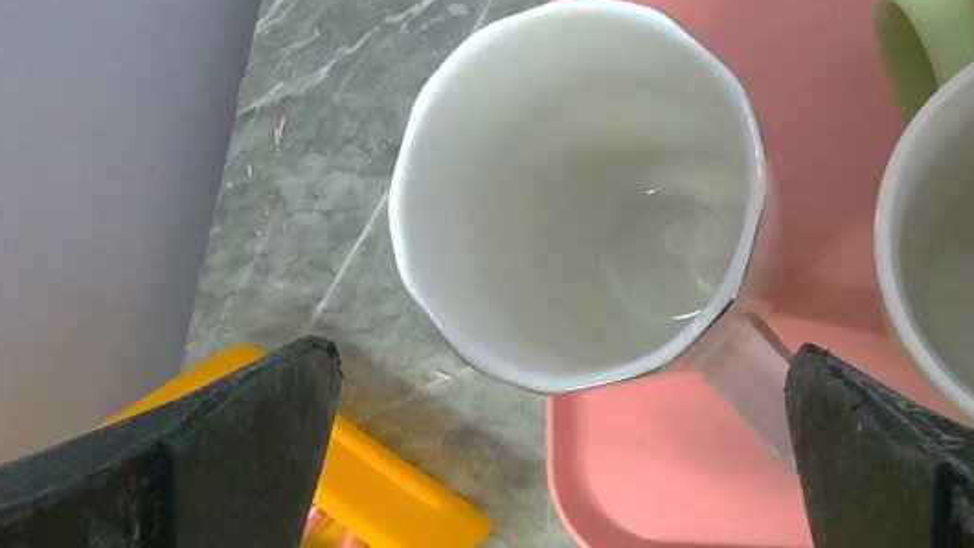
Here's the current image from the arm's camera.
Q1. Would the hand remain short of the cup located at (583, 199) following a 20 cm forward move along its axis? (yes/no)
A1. No

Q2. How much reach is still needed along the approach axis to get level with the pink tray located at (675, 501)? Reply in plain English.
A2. The approach-axis offset between the TCP and the pink tray located at (675, 501) is 0.9 in.

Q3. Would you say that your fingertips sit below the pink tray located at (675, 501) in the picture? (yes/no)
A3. No.

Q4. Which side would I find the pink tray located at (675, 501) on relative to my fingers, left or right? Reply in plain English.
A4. The lateral correction needed for the pink tray located at (675, 501) is to the right.

